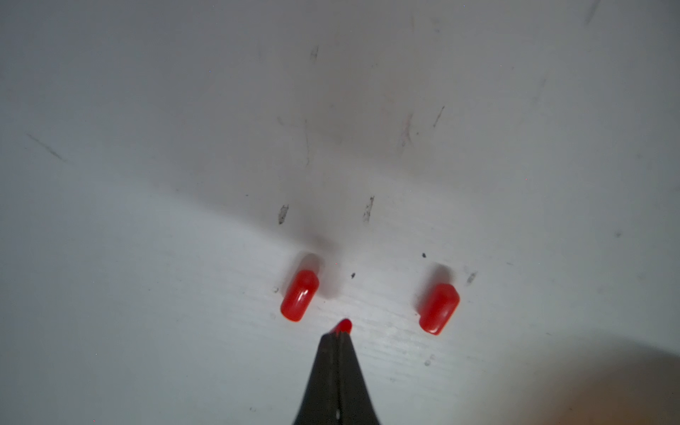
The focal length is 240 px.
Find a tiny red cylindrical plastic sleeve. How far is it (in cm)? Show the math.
Pixel: (303, 288)
Opposite edges: (286, 318), (312, 271)
Span in the image = √((312 − 286)² + (318 − 271)²) = 54 px
Actual span ≈ 2.5 cm
Distance = focal length × actual span / span in the image = 240 × 2.5 / 54 = 11.1 cm
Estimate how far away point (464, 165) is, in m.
0.107
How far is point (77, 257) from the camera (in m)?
0.116
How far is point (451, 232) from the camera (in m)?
0.114
